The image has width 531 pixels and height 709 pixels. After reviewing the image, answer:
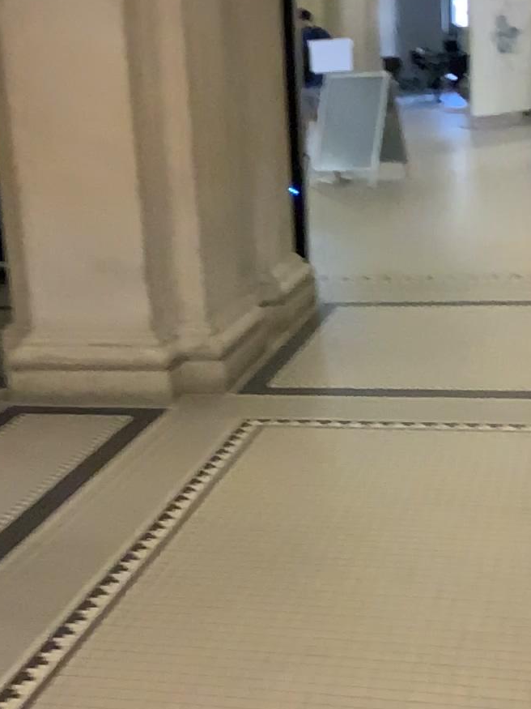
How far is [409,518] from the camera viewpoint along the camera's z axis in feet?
12.5

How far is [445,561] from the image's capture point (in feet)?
11.5

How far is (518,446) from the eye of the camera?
172 inches

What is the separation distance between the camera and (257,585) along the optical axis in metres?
3.40

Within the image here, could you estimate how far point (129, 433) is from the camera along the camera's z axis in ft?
15.5
